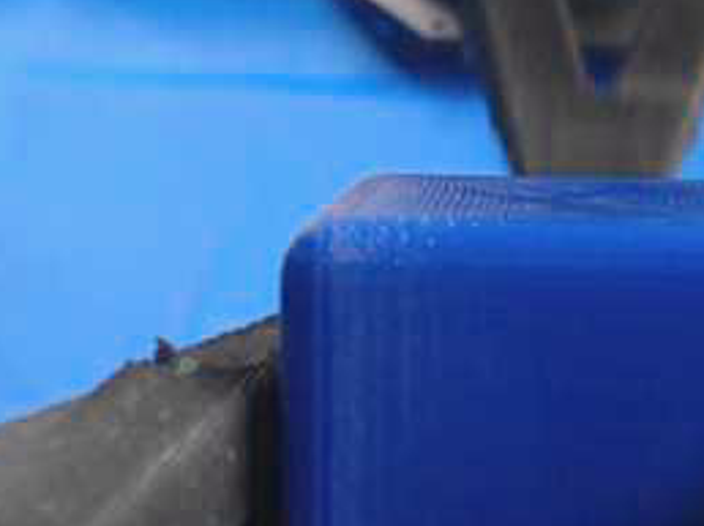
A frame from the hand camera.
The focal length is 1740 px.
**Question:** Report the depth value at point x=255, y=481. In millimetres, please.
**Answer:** 133 millimetres

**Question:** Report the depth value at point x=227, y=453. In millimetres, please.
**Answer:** 125 millimetres

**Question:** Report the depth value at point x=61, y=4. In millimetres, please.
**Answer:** 655 millimetres

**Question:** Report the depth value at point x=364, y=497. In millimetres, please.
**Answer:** 122 millimetres

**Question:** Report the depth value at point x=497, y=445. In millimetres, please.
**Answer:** 117 millimetres

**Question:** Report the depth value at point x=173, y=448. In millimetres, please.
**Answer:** 118 millimetres

